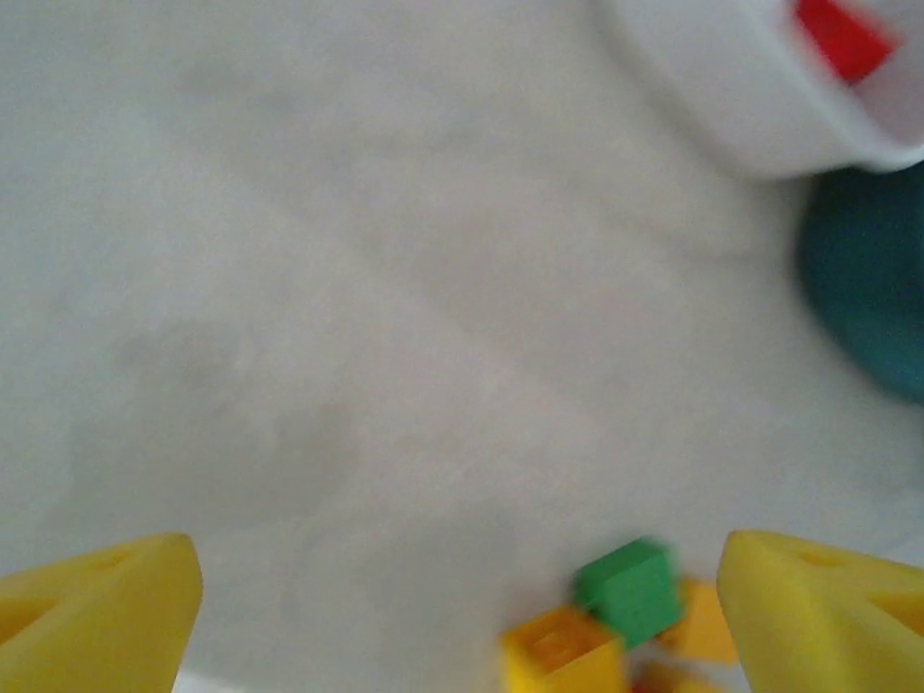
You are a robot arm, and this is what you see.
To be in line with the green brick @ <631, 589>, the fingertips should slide 0.069 m right.
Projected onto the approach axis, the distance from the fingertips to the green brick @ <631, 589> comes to 0.088 m.
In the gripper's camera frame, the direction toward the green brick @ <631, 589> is down.
